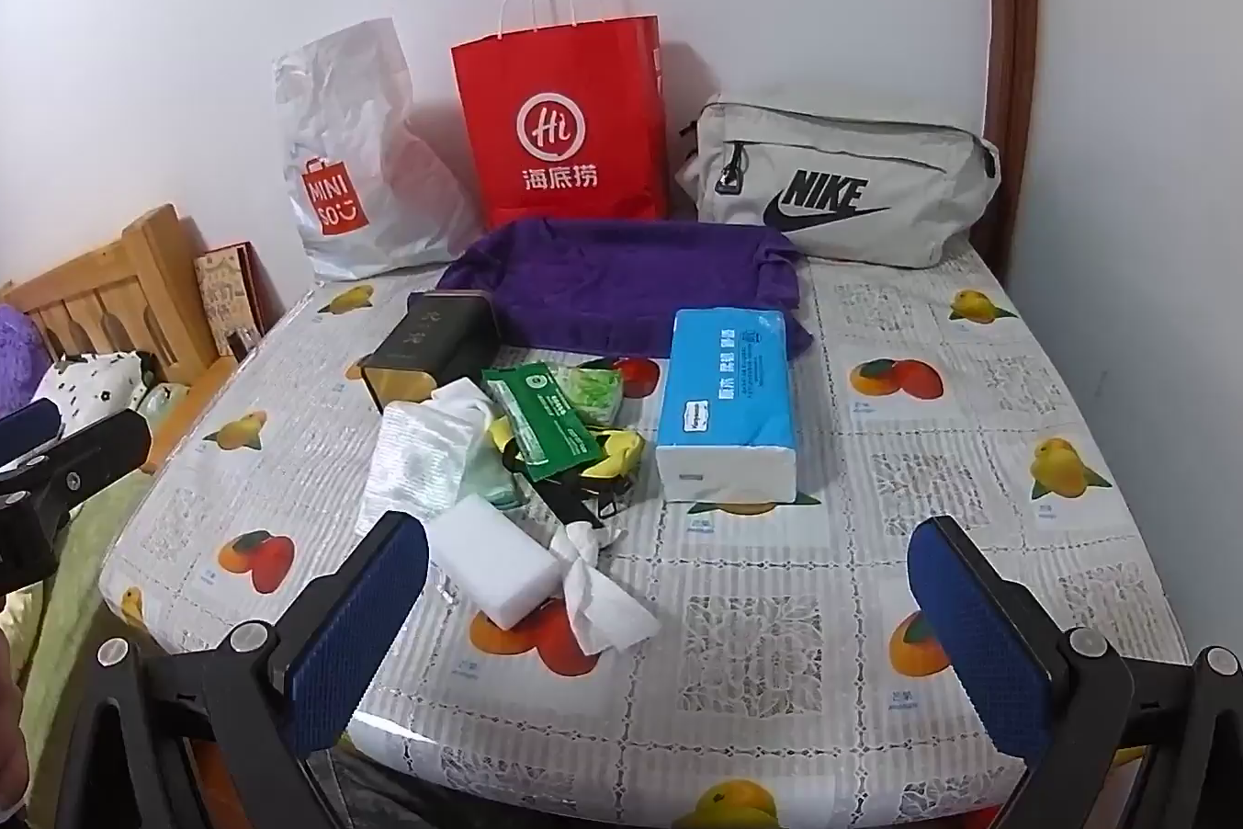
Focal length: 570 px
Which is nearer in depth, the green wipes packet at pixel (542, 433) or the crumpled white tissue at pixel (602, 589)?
The crumpled white tissue
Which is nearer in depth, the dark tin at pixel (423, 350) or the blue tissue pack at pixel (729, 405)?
The blue tissue pack
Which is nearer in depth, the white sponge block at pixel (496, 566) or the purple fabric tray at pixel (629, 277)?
The white sponge block
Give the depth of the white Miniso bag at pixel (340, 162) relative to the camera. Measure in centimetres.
55.9 centimetres
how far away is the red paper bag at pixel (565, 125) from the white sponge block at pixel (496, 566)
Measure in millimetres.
501 millimetres
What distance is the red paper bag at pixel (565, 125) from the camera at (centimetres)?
61.6 centimetres
